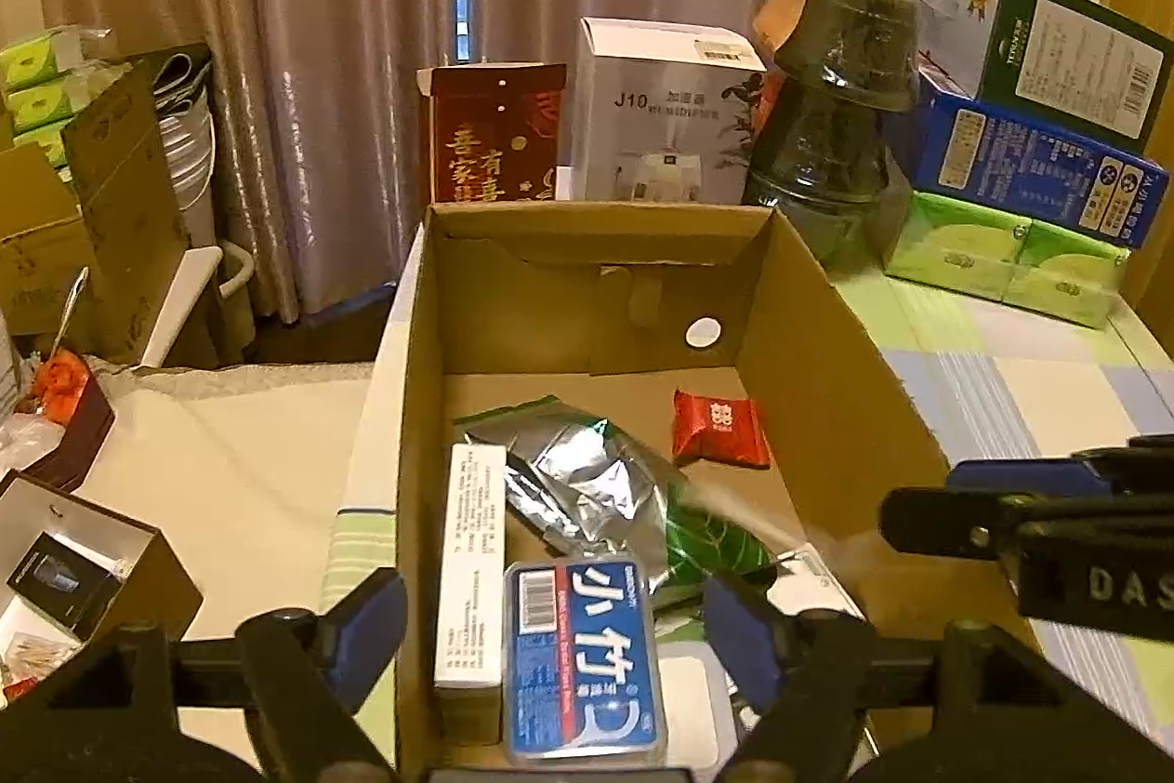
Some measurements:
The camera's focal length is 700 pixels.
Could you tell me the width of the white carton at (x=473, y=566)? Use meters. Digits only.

0.025

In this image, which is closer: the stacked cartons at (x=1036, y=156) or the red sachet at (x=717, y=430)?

red sachet

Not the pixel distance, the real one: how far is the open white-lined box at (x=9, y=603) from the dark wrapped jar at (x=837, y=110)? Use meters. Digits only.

0.936

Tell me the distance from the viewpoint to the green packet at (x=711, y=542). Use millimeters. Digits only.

313

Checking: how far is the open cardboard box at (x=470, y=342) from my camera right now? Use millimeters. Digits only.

447

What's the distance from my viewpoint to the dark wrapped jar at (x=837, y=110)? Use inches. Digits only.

18.8

